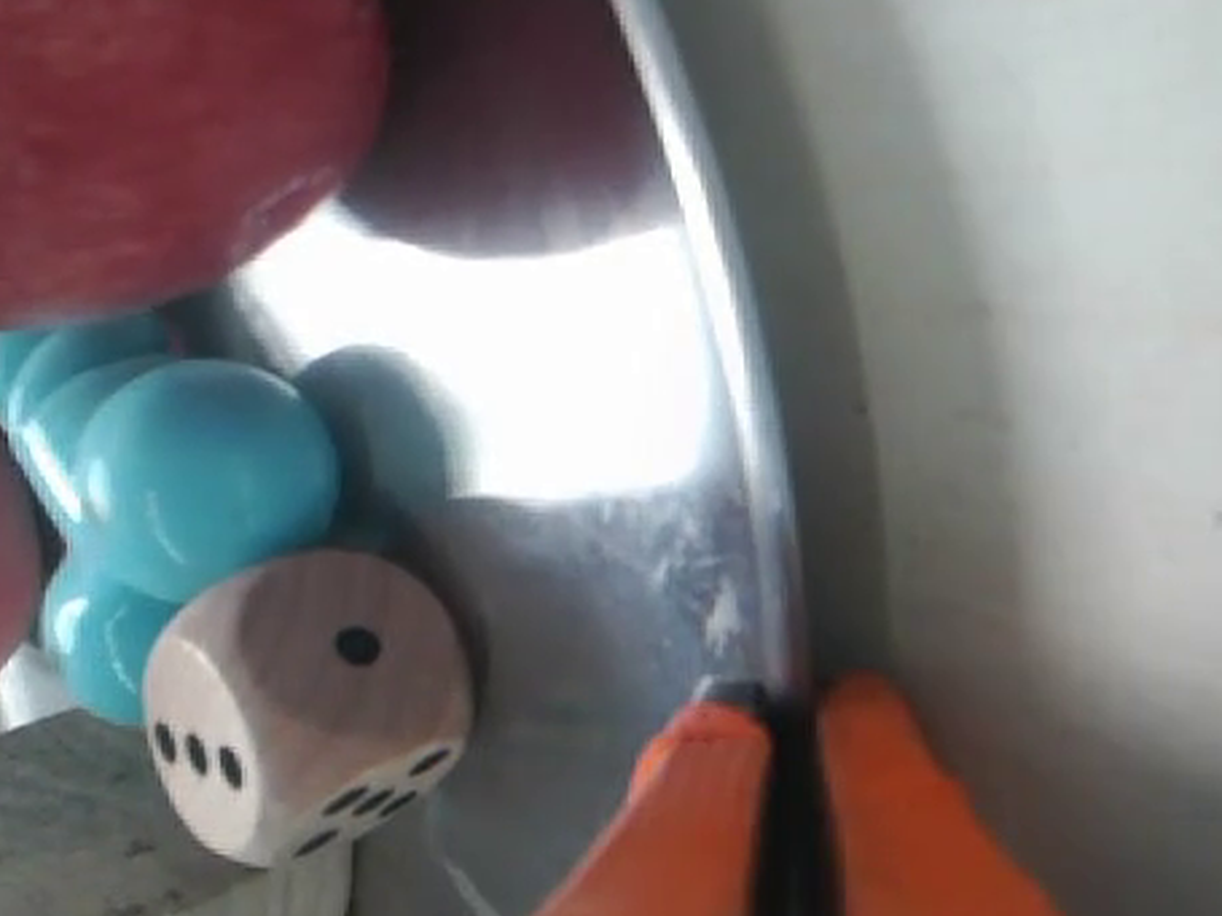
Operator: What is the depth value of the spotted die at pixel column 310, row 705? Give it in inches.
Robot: About 5.7 inches
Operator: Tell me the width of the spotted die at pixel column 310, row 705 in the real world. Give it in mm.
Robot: About 37 millimetres
